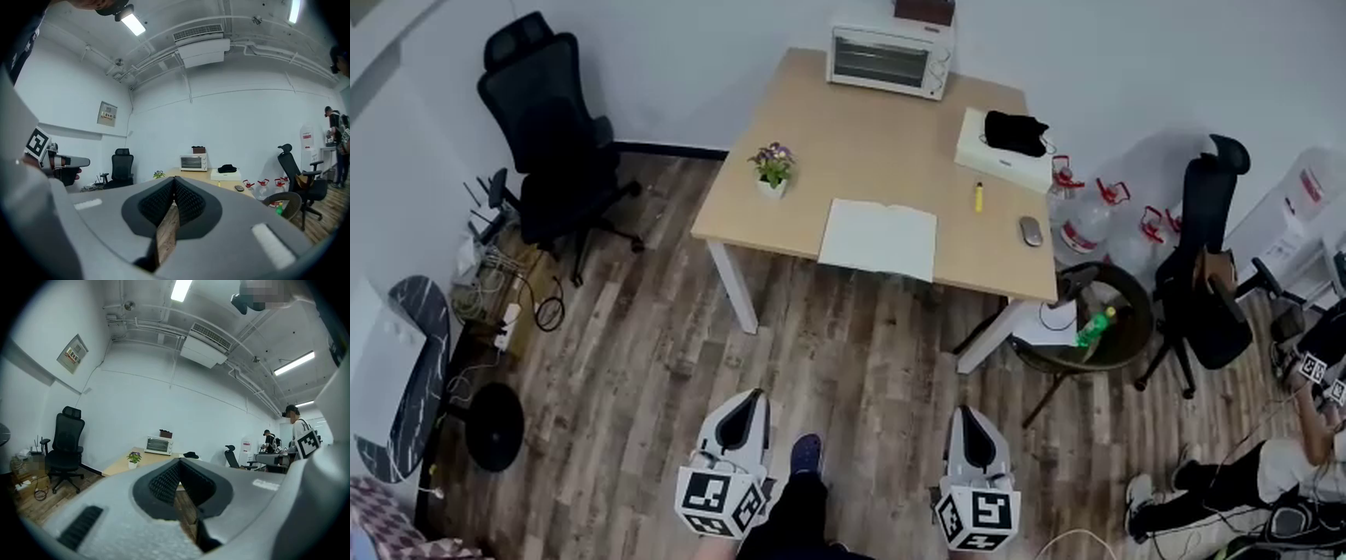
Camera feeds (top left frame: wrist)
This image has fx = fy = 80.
Question: Which object has the greater depth, the table at (205,174) or pixel (193,124)?
Answer: pixel (193,124)

Question: What distance is pixel (219,116) from the camera at?
Answer: about 1.34 m

Question: What is the distance between the camera and pixel (232,79)?
Answer: about 1.29 m

